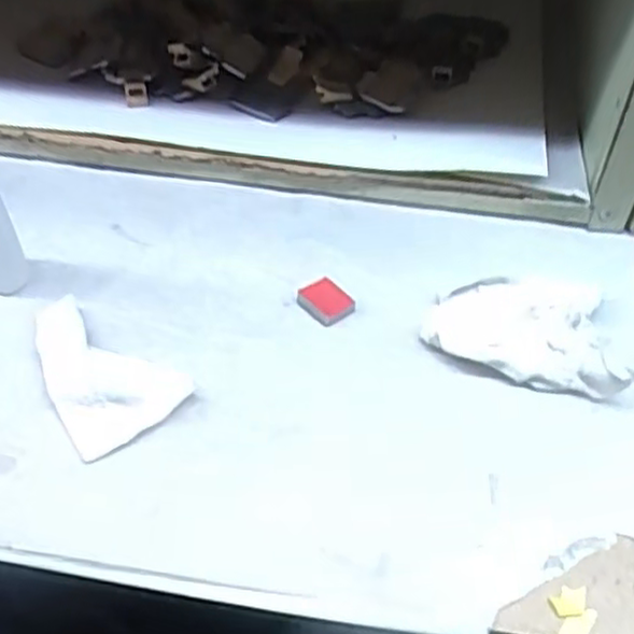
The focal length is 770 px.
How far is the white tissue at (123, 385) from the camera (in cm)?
33.2
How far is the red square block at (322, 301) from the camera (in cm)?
36.1
